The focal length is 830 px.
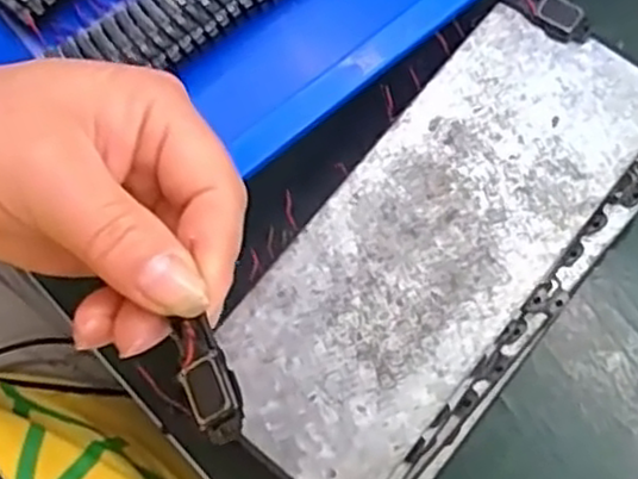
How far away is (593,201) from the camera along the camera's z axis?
299 millimetres

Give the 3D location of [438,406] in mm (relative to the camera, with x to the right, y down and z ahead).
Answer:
(41, 58, 286)

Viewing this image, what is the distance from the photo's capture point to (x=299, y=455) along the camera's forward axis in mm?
286

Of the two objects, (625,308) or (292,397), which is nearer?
(292,397)

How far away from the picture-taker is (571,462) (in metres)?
0.31

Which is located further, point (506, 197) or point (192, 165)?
point (506, 197)

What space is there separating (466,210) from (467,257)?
1.8cm

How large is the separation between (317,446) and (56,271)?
0.344ft

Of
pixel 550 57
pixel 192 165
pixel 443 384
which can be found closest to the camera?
pixel 192 165

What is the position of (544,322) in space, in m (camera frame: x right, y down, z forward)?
(0.086, 0.032, 0.314)

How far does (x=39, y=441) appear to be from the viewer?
34.1cm

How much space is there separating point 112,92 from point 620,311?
0.21m

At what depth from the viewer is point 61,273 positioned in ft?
0.92

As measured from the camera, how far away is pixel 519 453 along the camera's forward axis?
316mm

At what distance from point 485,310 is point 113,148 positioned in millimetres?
139

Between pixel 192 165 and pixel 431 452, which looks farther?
pixel 431 452

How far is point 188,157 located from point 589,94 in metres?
0.16

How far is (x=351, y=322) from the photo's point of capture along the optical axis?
297 millimetres

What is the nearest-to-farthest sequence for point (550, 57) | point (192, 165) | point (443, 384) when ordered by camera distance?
point (192, 165) < point (443, 384) < point (550, 57)

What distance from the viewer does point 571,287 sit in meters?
0.32

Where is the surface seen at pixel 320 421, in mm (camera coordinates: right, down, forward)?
(1, 62, 288)

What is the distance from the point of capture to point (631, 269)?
13.00 inches

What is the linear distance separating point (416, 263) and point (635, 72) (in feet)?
0.37
